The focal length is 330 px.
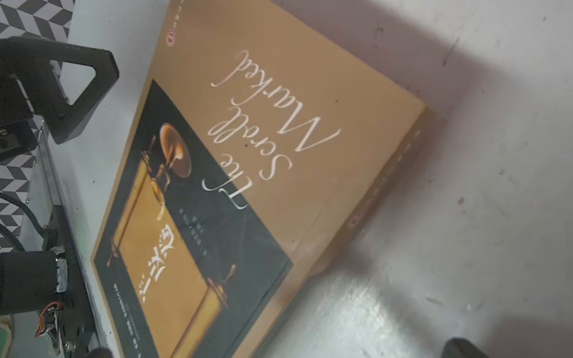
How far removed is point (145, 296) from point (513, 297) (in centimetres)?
16.1

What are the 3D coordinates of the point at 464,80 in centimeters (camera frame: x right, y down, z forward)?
(5.5, -2.9, 11.2)

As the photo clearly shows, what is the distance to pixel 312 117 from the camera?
0.369ft

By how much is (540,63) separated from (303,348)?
0.123 meters

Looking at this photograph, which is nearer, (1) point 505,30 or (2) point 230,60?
(1) point 505,30

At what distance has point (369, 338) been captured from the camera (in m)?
0.126

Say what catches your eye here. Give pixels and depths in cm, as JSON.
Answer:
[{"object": "gold scroll", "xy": [175, 286], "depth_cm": 15.8}]

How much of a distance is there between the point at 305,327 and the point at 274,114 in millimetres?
85

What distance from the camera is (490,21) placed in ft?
0.355

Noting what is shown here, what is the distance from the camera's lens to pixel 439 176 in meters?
0.115

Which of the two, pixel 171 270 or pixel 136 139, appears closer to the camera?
pixel 171 270

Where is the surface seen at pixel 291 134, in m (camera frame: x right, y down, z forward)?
(0.001, -0.015, 0.118)

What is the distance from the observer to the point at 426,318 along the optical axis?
0.114 meters

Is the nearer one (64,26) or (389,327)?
(389,327)

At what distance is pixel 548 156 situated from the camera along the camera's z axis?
97 millimetres

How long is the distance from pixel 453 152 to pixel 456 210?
1.7cm

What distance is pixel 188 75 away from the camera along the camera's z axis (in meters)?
0.161

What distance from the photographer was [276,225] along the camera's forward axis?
0.390 ft
